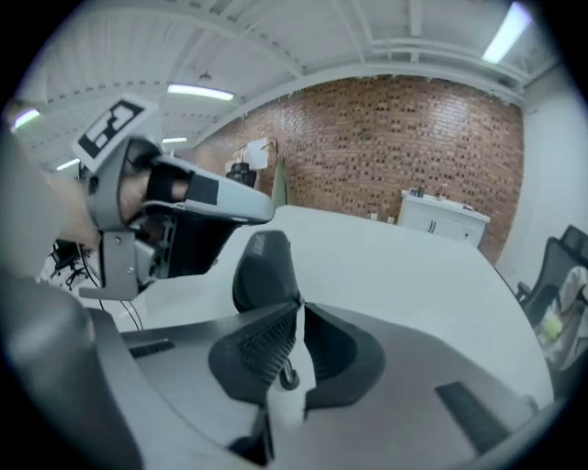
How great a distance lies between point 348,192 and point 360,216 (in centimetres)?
40.3

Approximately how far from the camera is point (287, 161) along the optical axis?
7.742 feet

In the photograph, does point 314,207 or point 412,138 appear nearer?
point 412,138

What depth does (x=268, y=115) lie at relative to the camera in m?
2.183

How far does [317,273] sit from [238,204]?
19.1 cm

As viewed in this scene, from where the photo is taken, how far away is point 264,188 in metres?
2.866

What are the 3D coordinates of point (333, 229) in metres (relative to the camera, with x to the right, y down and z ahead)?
(0.113, -0.021, 0.418)

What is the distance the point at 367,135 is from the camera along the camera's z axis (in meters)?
1.504

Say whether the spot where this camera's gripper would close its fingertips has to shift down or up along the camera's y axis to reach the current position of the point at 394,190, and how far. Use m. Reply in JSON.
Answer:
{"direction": "up", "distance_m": 0.659}

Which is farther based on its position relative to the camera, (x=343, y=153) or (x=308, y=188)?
(x=308, y=188)

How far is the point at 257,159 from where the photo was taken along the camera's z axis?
2161 millimetres

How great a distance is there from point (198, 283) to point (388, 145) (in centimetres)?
220.3

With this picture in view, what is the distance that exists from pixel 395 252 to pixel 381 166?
1.834 meters

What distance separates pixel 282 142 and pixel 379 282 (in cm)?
275.2

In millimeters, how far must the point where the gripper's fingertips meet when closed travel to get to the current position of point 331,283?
134

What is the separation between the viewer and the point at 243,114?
247.7cm

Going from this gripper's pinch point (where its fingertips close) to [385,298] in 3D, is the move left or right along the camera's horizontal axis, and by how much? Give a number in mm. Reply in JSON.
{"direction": "right", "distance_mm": 140}

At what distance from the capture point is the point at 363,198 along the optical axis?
1.873m

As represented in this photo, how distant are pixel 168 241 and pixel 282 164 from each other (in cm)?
221.9

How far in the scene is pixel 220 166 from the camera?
365.8cm

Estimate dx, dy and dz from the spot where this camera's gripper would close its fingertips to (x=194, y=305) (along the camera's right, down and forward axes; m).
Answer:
(-0.155, 0.057, 0.070)

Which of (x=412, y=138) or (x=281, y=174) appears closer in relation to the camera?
(x=412, y=138)

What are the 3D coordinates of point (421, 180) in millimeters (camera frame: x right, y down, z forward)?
(1564, -700, 1337)

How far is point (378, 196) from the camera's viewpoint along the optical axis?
173.4cm

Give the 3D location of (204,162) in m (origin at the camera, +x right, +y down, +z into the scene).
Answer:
(-3.368, -2.692, 4.166)

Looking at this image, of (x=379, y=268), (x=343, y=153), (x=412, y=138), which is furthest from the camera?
(x=343, y=153)

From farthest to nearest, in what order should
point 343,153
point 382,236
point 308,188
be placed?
point 308,188 → point 343,153 → point 382,236
